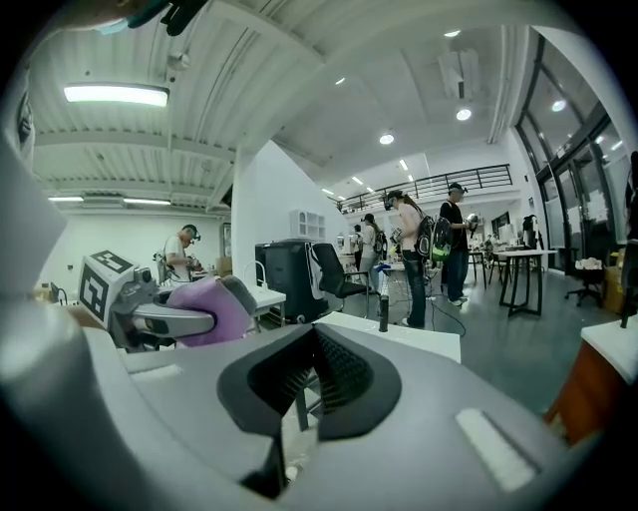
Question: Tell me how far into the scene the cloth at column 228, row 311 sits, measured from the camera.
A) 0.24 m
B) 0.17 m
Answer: B

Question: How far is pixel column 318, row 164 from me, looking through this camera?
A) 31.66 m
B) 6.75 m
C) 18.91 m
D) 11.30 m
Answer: B

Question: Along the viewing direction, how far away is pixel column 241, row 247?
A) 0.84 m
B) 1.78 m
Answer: B

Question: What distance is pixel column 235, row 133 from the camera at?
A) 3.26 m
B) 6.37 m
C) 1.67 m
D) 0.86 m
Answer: C

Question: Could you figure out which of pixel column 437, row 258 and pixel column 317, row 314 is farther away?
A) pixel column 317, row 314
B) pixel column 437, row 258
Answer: A

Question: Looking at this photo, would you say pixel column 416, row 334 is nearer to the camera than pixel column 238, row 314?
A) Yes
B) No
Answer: B

